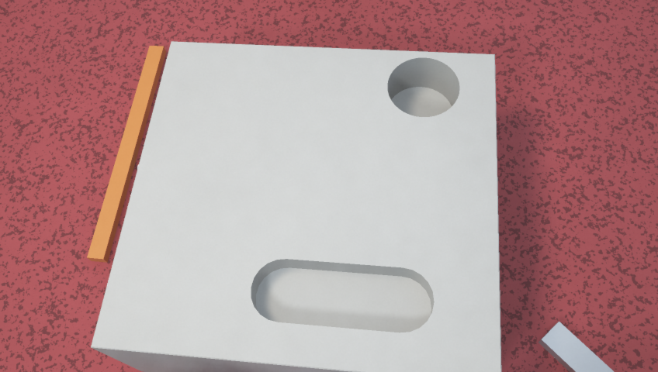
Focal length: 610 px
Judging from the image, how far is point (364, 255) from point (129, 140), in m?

0.22

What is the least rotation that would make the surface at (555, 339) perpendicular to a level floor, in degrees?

90

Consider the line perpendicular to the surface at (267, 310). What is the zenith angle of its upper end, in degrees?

0

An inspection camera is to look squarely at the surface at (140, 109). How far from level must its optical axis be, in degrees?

89

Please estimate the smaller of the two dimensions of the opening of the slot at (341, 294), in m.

0.03

